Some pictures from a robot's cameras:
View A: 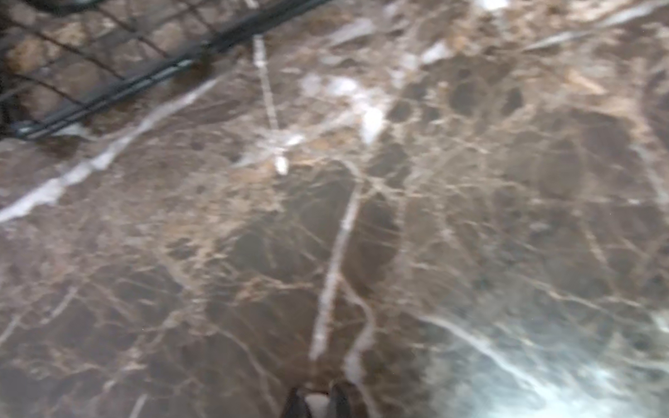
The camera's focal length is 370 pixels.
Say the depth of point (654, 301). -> Roughly 0.092 m.
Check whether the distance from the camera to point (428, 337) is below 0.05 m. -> No.
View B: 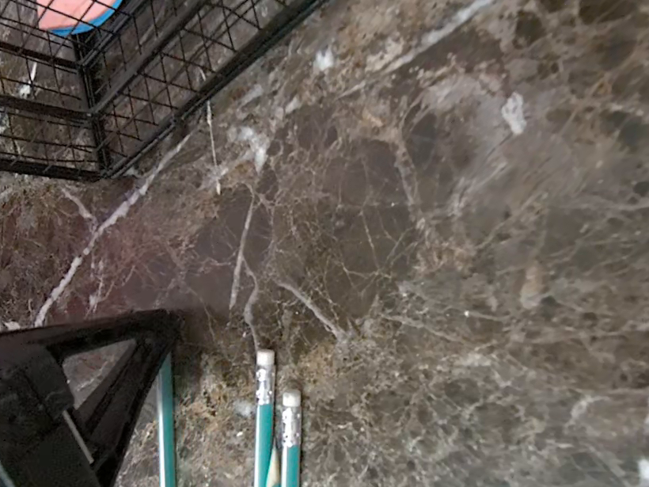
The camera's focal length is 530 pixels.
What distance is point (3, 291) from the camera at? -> Roughly 0.362 m.
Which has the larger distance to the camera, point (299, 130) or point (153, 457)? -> Point (153, 457).
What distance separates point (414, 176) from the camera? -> Roughly 0.182 m.
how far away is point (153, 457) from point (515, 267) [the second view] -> Roughly 0.199 m.
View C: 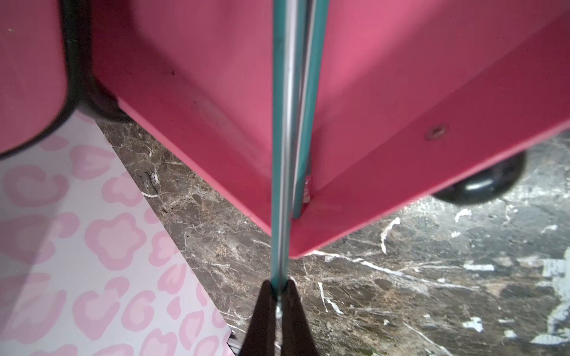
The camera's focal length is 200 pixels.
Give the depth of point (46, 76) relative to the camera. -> Roughly 0.065 m.
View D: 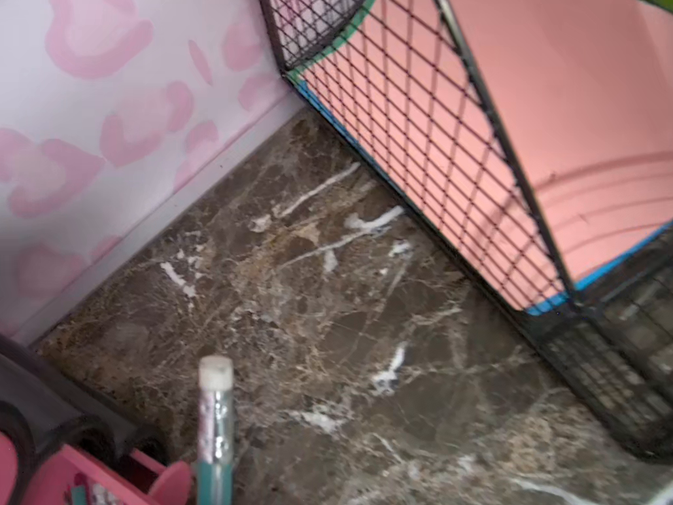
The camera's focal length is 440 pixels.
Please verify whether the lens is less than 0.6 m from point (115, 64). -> Yes.
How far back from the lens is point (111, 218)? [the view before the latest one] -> Roughly 0.340 m.
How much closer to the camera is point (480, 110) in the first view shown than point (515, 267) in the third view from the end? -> 0.064 m.
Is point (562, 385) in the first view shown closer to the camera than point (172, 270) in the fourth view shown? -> Yes.
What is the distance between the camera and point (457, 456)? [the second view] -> Roughly 0.166 m.
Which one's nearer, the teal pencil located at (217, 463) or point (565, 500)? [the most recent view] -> The teal pencil located at (217, 463).
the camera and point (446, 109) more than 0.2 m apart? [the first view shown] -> No.
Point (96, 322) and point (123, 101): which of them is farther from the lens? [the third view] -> Point (96, 322).
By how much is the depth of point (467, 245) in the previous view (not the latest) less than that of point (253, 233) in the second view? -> 0.065 m.
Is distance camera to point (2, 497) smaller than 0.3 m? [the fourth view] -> Yes.
